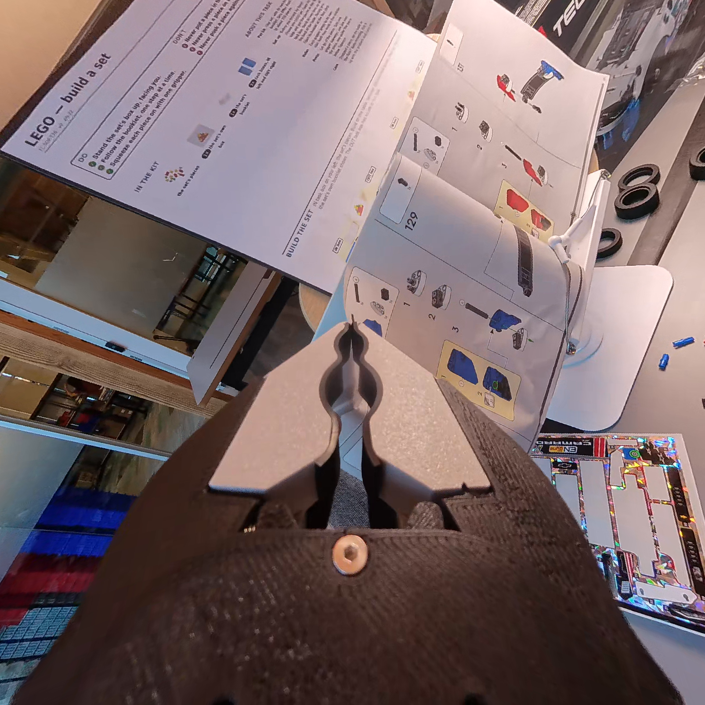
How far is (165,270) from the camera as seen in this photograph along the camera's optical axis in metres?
3.160

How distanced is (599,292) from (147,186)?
51.8 centimetres

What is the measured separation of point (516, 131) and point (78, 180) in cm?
36.6

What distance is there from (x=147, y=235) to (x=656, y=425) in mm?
3877

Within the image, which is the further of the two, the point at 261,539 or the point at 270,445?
the point at 270,445

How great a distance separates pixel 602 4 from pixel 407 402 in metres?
0.559

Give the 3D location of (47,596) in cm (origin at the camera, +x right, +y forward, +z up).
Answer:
(-341.2, 331.3, -273.7)

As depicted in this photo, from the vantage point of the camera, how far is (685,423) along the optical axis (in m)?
0.294

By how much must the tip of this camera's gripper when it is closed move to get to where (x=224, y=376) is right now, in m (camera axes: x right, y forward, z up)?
(-0.663, 1.375, -0.137)

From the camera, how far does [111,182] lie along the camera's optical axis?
20.9cm

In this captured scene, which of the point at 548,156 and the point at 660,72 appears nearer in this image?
the point at 548,156

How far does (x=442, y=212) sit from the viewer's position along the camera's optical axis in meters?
0.212

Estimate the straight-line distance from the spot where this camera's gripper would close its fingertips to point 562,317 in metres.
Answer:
0.195

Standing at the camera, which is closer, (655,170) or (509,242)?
(509,242)

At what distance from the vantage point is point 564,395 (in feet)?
1.235

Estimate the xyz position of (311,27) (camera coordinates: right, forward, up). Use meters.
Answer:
(-0.037, 0.266, 0.292)

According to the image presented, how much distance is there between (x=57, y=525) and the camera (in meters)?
3.286

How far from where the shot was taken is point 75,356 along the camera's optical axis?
5.730 feet

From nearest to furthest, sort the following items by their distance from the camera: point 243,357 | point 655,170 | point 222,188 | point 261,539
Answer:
point 261,539 → point 222,188 → point 655,170 → point 243,357

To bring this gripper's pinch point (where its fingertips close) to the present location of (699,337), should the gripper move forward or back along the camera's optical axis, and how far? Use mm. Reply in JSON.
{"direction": "forward", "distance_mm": 162}

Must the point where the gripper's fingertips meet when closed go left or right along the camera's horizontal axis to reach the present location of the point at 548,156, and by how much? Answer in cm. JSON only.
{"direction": "right", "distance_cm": 19.6}

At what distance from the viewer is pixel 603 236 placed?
0.426m

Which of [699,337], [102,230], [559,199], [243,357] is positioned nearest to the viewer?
[559,199]

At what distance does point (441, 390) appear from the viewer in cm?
9.2

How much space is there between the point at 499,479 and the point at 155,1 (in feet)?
1.365

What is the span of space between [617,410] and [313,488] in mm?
405

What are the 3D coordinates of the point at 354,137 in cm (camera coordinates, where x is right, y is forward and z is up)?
(0.1, 24.9, 18.0)
